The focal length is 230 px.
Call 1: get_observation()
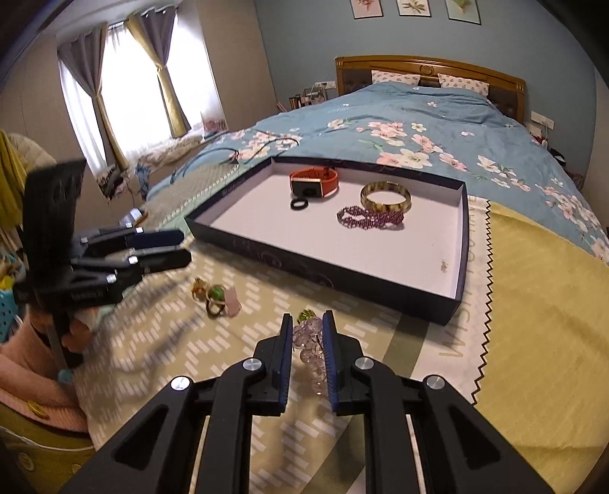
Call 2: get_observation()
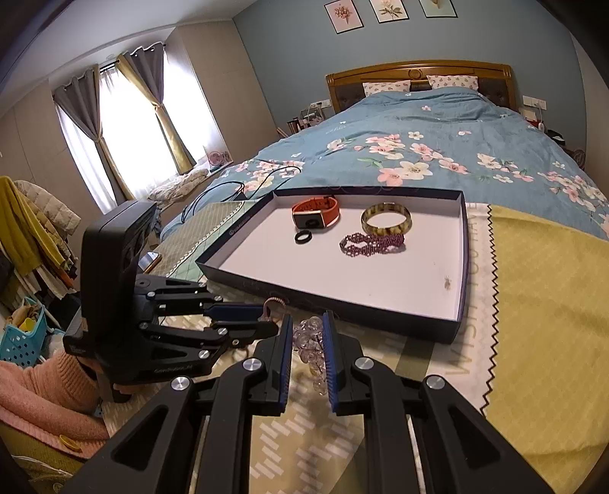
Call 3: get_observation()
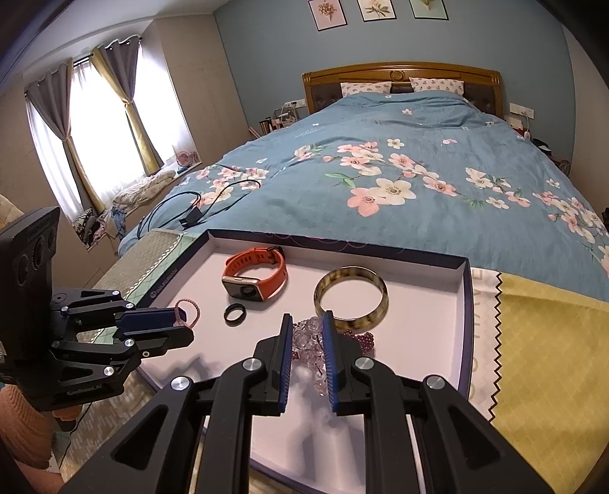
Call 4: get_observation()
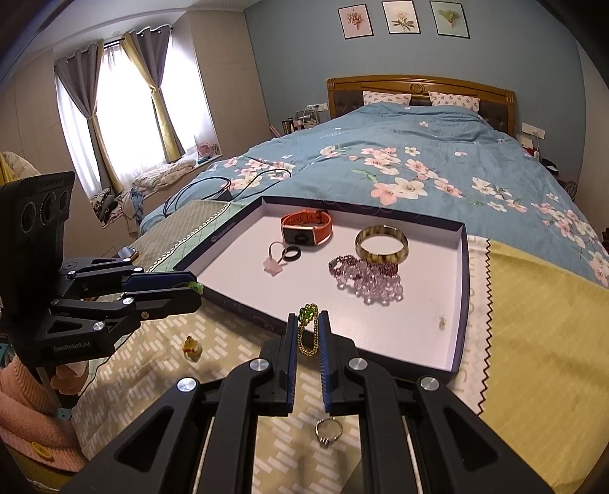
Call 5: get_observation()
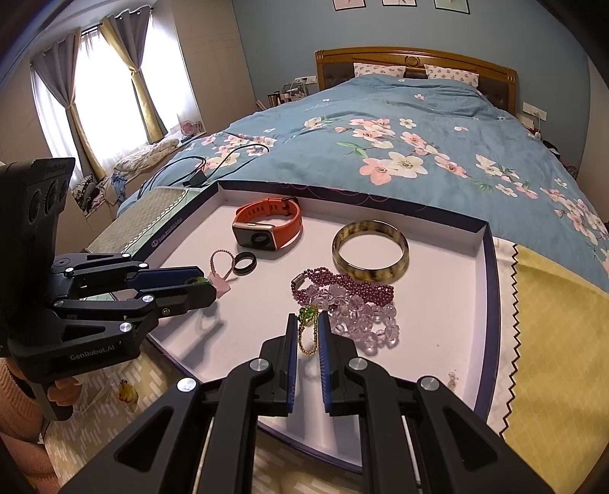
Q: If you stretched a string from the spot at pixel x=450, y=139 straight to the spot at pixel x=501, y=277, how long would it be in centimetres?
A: 68.1
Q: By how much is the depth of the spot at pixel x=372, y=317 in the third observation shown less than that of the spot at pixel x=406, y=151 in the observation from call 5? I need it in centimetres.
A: 28.1
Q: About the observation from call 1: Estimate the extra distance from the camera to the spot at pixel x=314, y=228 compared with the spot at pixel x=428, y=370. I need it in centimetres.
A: 12.1
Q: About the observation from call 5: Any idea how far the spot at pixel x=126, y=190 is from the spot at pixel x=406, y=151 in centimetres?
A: 209.4
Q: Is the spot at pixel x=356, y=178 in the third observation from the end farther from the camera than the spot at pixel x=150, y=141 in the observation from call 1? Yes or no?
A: no
